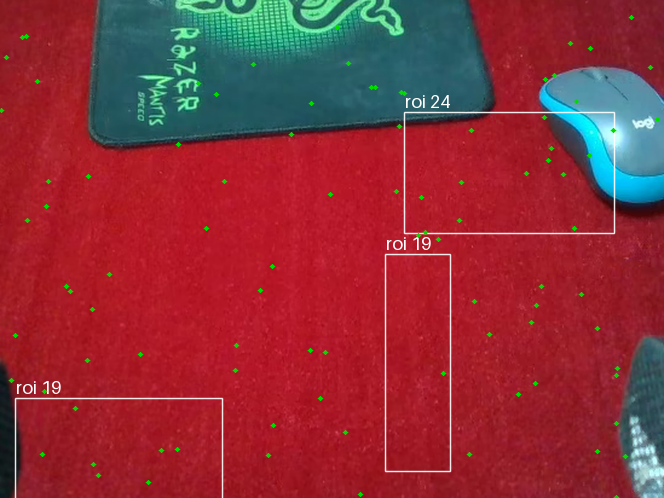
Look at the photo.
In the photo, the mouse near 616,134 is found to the right of the gripper.
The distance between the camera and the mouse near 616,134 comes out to 0.382 m.
